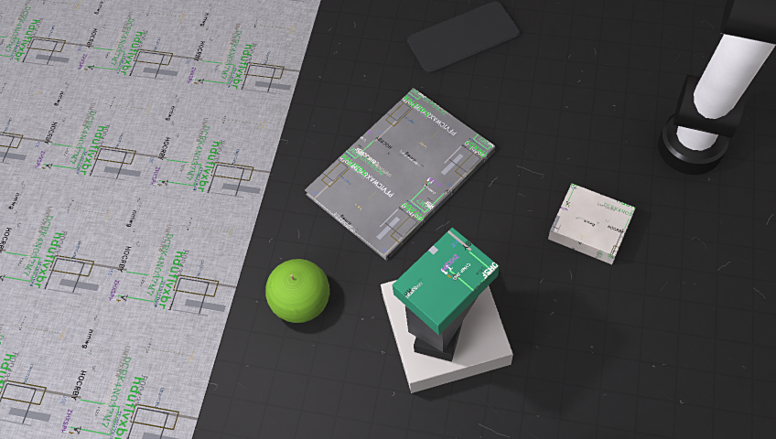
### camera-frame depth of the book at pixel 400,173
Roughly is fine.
113 cm.

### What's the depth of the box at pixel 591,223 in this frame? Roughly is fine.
106 cm.

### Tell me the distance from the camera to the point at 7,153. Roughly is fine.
203 cm.

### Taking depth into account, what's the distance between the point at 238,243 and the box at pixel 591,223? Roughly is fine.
100 cm.

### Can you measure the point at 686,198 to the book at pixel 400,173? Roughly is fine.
36 cm.

